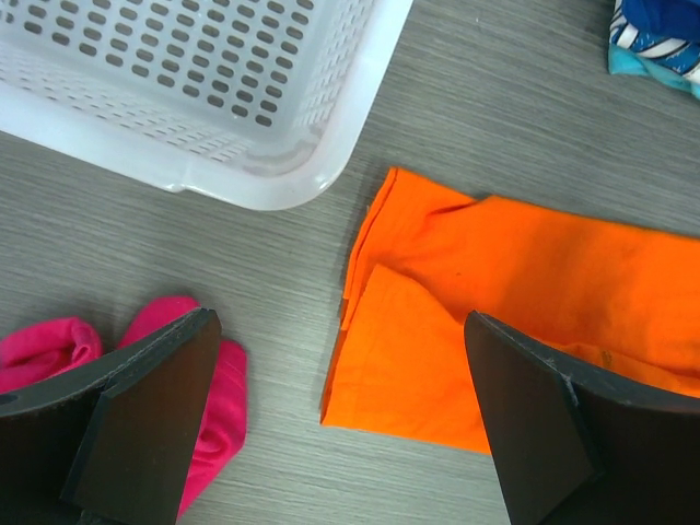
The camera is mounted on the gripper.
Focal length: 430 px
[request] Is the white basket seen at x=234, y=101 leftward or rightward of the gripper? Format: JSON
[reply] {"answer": "left"}
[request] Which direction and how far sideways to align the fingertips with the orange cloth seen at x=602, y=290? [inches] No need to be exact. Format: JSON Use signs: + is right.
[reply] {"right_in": 7}
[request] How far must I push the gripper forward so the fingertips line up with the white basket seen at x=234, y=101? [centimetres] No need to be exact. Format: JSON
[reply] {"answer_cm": 17}
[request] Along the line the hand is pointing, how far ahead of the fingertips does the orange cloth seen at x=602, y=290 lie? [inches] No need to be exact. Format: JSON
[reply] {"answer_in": 4}
